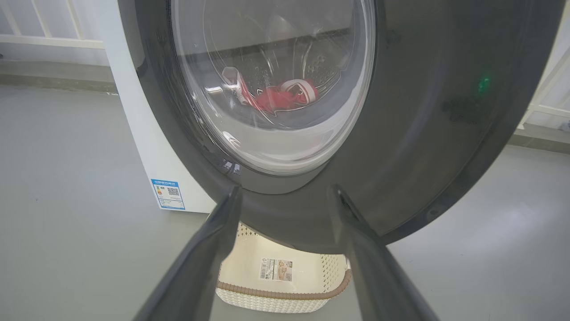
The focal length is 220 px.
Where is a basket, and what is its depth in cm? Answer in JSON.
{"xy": [311, 281], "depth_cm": 53.4}
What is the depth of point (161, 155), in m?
0.499
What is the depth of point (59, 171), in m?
0.716
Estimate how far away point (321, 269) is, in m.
0.556
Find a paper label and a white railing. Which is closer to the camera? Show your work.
Paper label: at (276, 270), depth ≈ 54.8 cm
White railing: at (78, 43), depth ≈ 106.0 cm
Compare the depths: 54.8 < 106.0
Closer to the camera: paper label
